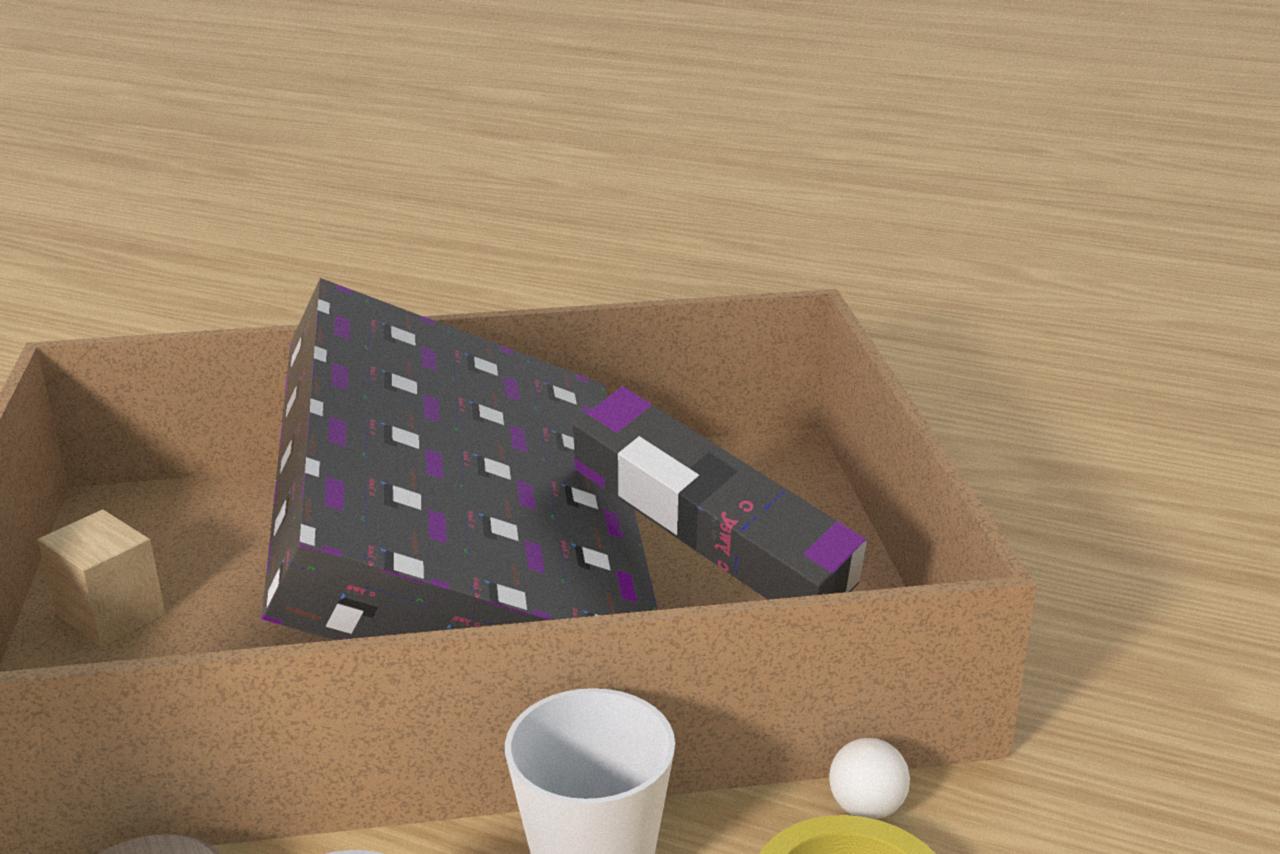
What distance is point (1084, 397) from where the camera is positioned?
1206mm

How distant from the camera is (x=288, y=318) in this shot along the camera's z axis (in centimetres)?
135.7

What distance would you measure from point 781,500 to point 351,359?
10.89 inches

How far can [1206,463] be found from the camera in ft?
3.638

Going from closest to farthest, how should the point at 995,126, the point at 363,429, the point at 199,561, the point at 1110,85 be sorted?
the point at 363,429 < the point at 199,561 < the point at 995,126 < the point at 1110,85

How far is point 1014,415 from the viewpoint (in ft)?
3.869

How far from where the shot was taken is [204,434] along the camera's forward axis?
1080mm

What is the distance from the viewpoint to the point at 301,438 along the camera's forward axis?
0.809 meters

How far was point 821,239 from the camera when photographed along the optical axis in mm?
1525

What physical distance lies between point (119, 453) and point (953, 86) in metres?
1.368

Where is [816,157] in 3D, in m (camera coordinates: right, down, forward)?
(0.217, -0.331, 1.765)

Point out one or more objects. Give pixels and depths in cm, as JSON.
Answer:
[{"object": "ball", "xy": [869, 778], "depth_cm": 75.5}, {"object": "box", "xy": [436, 484], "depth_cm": 81.7}]

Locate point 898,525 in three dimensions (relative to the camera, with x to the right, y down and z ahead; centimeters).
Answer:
(17.4, 6.6, 96.8)

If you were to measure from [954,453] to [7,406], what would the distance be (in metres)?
0.688

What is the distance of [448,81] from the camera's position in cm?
207.9

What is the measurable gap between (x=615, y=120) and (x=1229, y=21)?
1.134 meters

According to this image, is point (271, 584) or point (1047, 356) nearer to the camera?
point (271, 584)

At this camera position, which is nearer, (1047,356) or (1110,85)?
(1047,356)
